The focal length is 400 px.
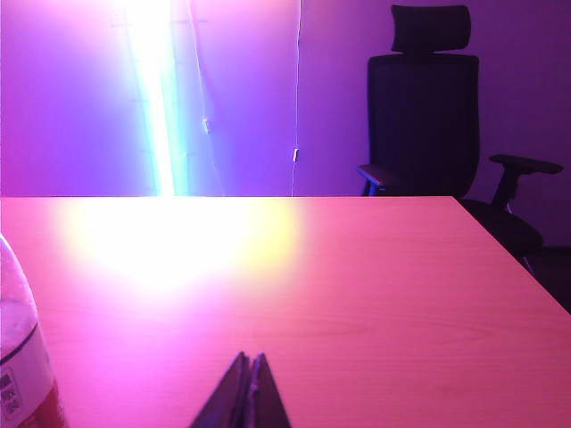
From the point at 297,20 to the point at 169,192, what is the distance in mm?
958

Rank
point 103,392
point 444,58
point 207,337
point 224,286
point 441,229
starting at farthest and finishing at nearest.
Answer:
point 444,58 → point 441,229 → point 224,286 → point 207,337 → point 103,392

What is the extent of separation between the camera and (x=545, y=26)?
5.348 ft

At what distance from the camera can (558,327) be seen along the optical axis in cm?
39.0

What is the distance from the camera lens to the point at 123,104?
5.877 ft

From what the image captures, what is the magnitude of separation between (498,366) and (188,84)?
5.572 ft

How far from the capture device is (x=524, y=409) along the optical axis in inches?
11.94

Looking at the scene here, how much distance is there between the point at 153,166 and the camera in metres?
1.891

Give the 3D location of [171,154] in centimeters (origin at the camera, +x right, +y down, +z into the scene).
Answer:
(-54.9, -26.8, 187.5)

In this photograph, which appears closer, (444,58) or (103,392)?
(103,392)

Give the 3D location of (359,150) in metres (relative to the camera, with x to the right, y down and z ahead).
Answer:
(0.316, -0.285, 1.849)

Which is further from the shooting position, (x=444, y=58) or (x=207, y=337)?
(x=444, y=58)

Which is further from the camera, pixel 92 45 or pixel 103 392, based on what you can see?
pixel 92 45

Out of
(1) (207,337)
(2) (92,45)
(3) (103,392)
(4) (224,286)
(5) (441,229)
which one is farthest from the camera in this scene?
(2) (92,45)

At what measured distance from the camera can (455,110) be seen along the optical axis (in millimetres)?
1466

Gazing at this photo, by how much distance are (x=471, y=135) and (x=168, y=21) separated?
1287mm

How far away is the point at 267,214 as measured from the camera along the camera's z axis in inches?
26.06

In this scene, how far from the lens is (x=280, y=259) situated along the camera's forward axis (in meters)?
0.520

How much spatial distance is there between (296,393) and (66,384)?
0.614ft

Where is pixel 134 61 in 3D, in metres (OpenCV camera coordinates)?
(-0.663, -0.643, 1.729)

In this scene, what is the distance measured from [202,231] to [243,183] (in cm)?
132.6

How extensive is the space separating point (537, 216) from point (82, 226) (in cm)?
208.2

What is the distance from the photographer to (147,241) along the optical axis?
574mm
